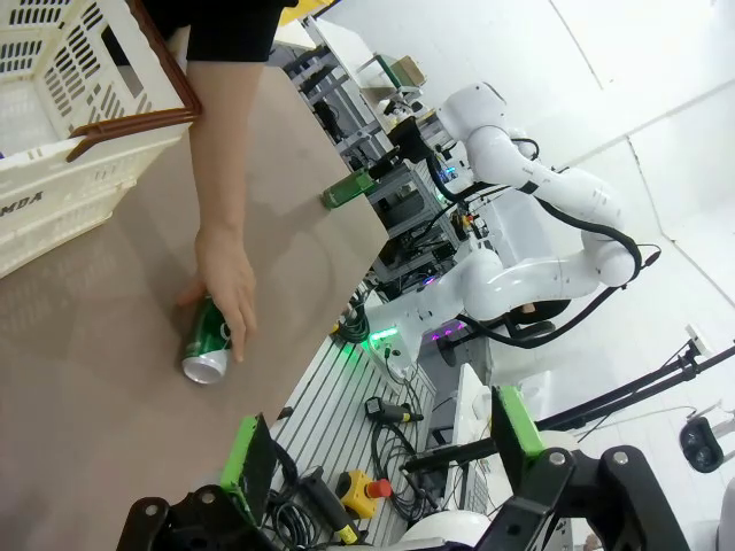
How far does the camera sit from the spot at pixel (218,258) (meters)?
0.488 m
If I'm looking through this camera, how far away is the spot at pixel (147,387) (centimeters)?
43.5 cm
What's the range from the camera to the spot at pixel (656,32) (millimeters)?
2937 mm
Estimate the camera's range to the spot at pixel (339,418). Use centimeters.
96.3 cm
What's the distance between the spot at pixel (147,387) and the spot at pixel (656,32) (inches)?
195.4 in
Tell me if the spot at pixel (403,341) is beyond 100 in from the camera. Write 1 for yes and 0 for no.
0
